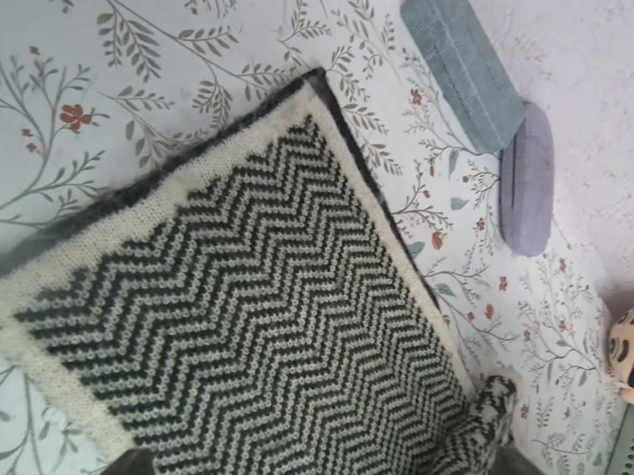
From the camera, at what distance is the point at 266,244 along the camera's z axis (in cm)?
23.9

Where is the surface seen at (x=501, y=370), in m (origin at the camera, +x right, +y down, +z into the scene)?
(0.190, 0.130, 0.356)

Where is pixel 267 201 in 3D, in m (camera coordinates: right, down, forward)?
(-0.033, -0.021, 0.243)

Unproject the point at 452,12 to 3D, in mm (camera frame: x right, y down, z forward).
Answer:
(122, -188, 334)

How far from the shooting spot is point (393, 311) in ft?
0.950

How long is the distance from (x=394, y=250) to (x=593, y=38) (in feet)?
0.885

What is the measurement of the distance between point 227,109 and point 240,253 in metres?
0.086

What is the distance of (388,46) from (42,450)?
0.349 meters

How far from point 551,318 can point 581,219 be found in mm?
149

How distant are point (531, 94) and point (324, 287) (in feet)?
1.082

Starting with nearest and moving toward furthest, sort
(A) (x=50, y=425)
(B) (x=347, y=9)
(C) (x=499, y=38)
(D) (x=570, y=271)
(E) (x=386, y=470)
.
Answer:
1. (A) (x=50, y=425)
2. (E) (x=386, y=470)
3. (B) (x=347, y=9)
4. (C) (x=499, y=38)
5. (D) (x=570, y=271)

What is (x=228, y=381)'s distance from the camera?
0.215 m

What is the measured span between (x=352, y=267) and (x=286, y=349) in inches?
3.02

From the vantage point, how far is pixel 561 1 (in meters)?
0.333

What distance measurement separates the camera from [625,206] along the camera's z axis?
0.436 metres

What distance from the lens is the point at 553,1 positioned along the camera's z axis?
0.337 metres

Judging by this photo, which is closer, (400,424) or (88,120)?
(88,120)

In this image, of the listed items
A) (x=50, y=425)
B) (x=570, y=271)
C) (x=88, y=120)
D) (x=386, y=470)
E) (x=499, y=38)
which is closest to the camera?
(x=50, y=425)

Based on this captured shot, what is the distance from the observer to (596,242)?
0.490m

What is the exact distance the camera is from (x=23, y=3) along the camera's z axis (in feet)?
0.622

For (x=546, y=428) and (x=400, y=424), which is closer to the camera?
(x=400, y=424)

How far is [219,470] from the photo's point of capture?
20.7 cm

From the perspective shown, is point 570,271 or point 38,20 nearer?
point 38,20
